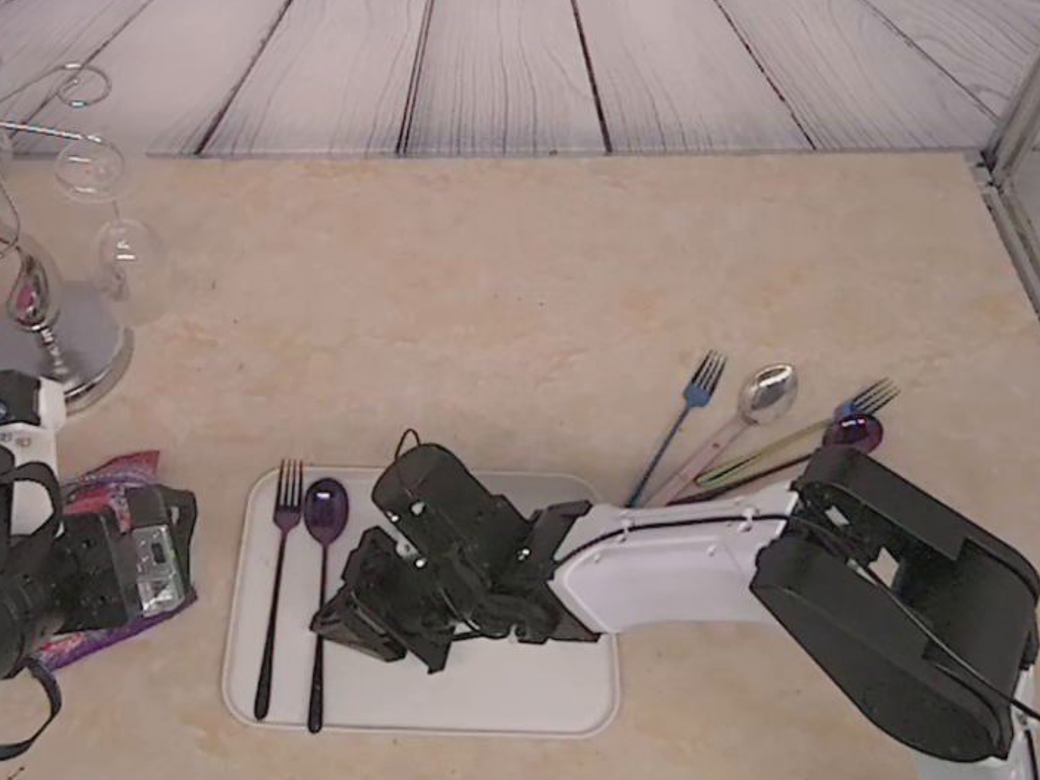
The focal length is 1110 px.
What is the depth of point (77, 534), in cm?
59.8
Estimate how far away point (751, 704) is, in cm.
86.1
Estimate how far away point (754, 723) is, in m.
0.851
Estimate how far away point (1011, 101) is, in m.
1.208
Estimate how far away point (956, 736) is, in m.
0.498
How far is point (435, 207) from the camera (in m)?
1.202
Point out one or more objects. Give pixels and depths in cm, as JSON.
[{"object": "blue handled fork", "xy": [699, 387], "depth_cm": 104.7}, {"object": "clear wine glass", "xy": [137, 276], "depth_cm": 95.9}, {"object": "purple Fox's candy bag", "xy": [98, 485], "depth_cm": 95.5}, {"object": "pink handled silver spoon", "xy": [767, 394], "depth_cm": 101.7}, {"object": "chrome glass holder stand", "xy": [44, 248], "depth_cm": 99.5}]
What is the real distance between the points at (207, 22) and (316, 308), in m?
0.311
